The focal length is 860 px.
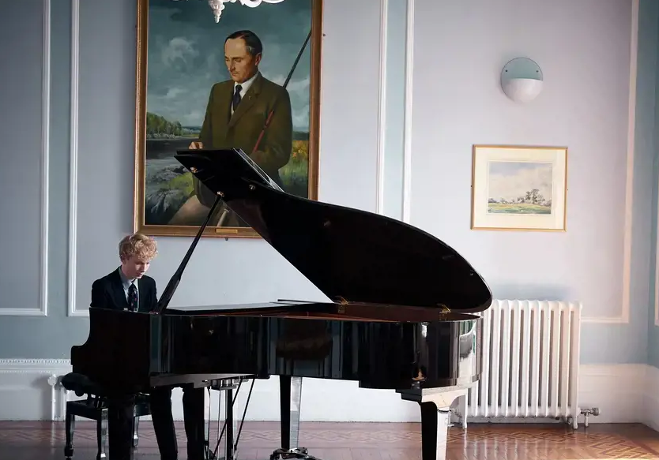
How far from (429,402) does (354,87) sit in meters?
2.75

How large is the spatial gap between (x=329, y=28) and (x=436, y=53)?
720mm

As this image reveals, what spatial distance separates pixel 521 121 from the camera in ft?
18.8

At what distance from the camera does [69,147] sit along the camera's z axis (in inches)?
221

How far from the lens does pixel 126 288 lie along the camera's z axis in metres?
4.38

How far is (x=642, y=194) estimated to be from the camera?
5.77 metres

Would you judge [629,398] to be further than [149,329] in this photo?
Yes

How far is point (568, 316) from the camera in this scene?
553cm

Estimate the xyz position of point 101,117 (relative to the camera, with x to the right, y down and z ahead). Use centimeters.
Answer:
(-145, -72, 562)

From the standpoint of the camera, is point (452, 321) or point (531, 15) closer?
point (452, 321)

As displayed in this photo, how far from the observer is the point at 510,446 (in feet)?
16.6

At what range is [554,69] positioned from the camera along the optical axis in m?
5.76

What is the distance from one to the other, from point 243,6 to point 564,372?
10.4ft

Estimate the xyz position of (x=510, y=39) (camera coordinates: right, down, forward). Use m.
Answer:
(1.20, -1.27, 5.75)

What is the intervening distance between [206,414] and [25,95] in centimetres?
269

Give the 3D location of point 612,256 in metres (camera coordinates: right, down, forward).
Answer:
(1.92, 0.18, 5.77)

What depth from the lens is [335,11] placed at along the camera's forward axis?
223 inches

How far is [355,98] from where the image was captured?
568cm

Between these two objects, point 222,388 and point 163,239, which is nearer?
point 222,388

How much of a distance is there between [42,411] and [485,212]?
314cm

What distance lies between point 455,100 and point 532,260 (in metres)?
1.19
